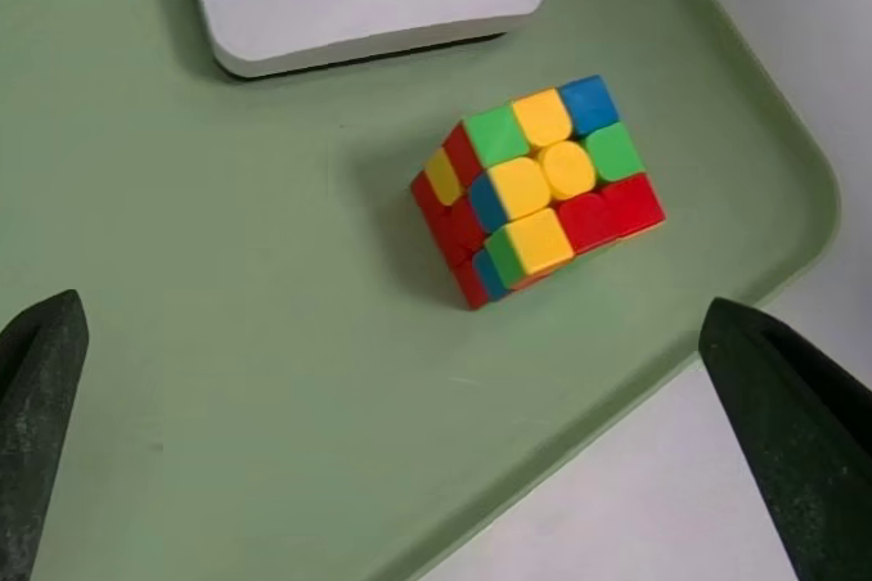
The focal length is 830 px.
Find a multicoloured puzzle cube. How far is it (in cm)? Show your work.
Position in the image: (530, 184)
Edges: (431, 233), (631, 138)
Apparent size = sqrt((631 - 431)^2 + (233 - 138)^2) = 221 px
Actual size: about 7.5 cm
Distance = focal length * actual size / apparent size = 830 * 7.5 / 221 = 28.2 cm
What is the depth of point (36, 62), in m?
0.296
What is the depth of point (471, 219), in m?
0.284
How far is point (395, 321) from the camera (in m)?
0.308
